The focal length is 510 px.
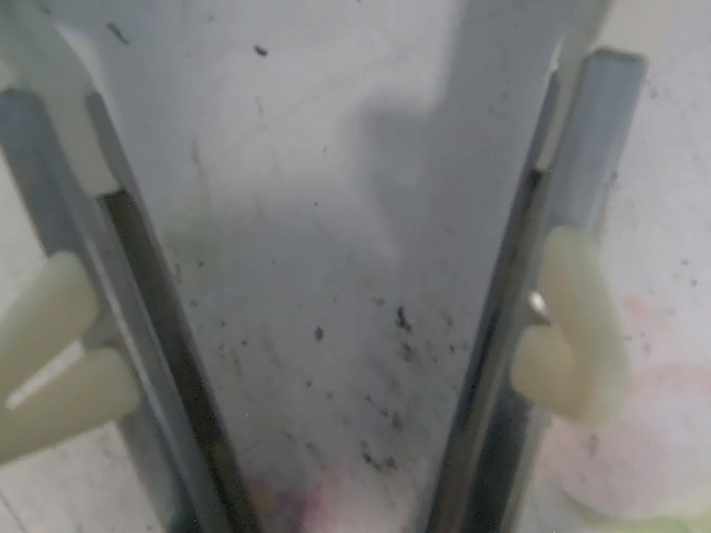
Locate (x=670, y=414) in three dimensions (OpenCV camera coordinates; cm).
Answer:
(5.5, 2.4, 9.4)

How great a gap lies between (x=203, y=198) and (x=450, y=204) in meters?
0.041

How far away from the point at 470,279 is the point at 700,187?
3.9cm

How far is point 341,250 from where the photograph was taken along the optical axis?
86 mm

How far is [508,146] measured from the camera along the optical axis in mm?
84

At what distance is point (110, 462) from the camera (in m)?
0.093

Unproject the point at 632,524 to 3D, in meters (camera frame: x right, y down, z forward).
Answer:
(0.050, 0.044, 0.098)

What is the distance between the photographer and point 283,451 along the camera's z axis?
9.3 centimetres

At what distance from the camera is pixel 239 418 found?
0.092 meters

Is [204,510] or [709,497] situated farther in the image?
[709,497]

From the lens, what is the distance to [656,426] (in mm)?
94

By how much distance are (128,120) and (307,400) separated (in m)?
0.053

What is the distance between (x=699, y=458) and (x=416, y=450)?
0.165ft

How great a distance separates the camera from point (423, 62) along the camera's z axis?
0.264 feet

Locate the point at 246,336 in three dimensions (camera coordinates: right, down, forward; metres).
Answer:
(-0.019, 0.012, 0.089)

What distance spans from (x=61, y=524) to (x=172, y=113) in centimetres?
7.5

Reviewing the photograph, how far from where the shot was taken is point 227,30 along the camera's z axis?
0.258 ft

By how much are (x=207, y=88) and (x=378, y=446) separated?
0.211ft

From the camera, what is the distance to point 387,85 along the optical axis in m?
0.081
